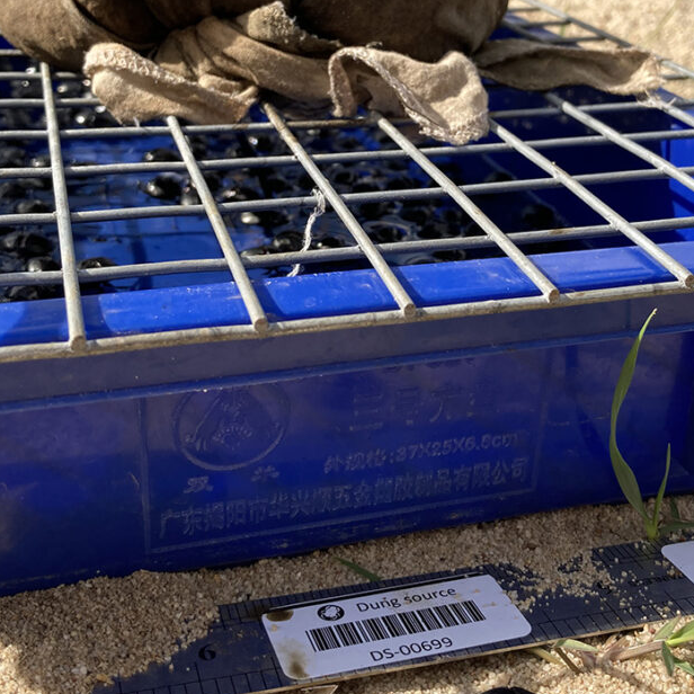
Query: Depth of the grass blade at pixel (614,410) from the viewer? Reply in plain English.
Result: I'd estimate 42 centimeters.
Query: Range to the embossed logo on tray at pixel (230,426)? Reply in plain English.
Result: The depth is 41 centimeters.
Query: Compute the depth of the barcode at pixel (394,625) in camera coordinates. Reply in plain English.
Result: I'd estimate 41 centimeters.
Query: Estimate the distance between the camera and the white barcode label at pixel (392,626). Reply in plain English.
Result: It's 41 centimeters away.
